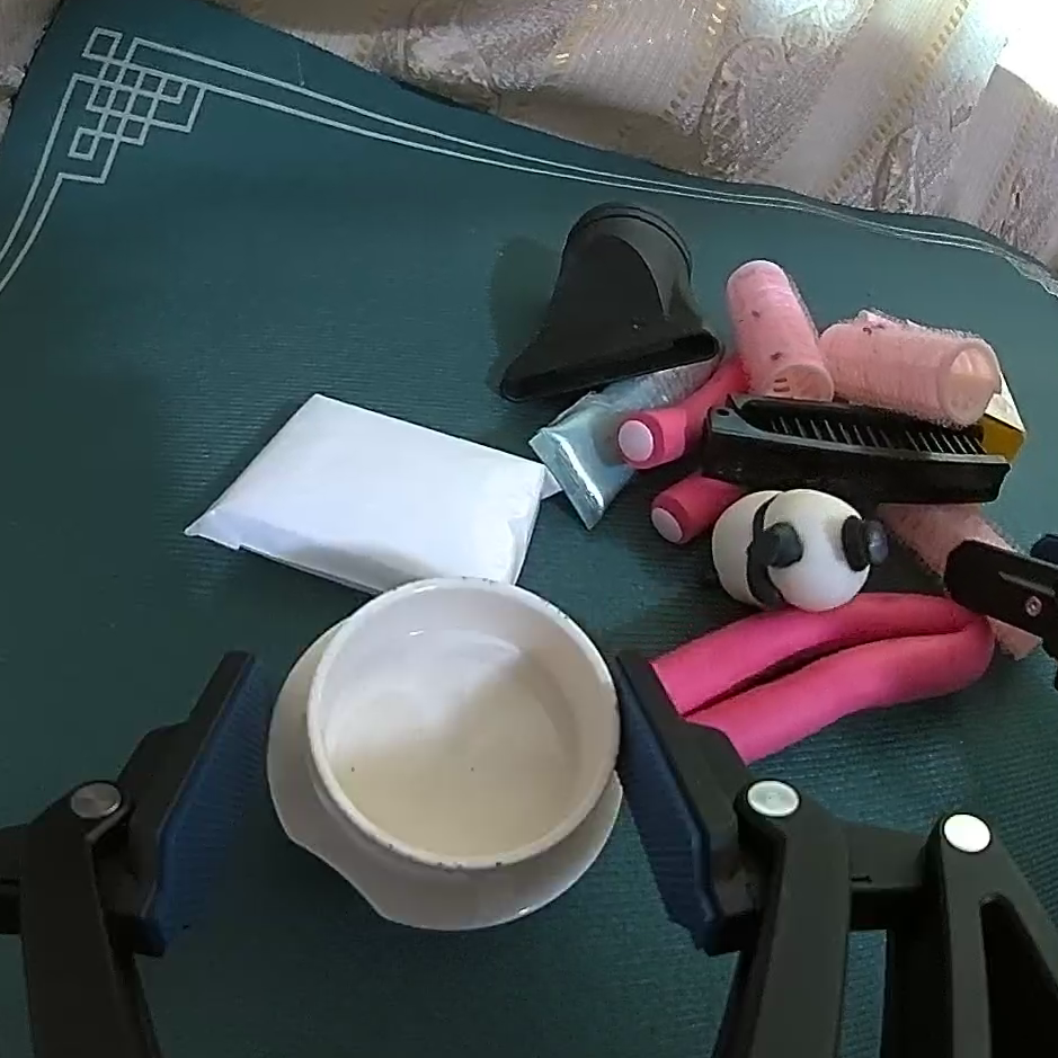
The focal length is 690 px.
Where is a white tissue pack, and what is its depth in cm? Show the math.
Pixel: (357, 496)
Endpoints: (249, 464), (526, 548)
Size in the image = sqrt((526 - 249)^2 + (548 - 464)^2) = 289 px
Real size: about 7.2 cm
Distance = focal length * real size / size in the image = 690 * 7.2 / 289 = 17.2 cm
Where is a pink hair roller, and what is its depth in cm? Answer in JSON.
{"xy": [776, 338], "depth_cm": 20.1}
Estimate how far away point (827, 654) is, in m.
0.141
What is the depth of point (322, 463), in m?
0.174
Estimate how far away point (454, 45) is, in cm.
34.1
